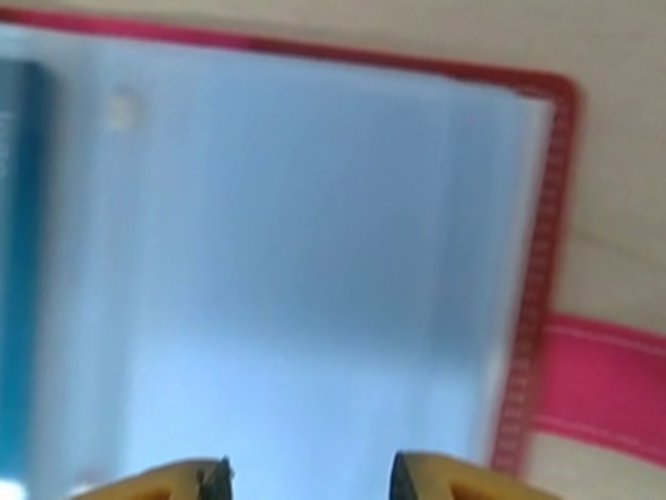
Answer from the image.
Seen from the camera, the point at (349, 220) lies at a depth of 14.5 centimetres.
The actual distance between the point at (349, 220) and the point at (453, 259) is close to 2.0 centimetres.
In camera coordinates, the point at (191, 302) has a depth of 14.9 centimetres.
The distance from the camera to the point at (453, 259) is 14.5 centimetres.
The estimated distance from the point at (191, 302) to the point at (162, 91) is 3.9 centimetres.
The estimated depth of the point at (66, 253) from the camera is 14.9 centimetres.
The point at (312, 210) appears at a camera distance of 14.5 centimetres.
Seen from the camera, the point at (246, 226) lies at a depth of 14.6 centimetres.
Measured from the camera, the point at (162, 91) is 14.4 centimetres away.
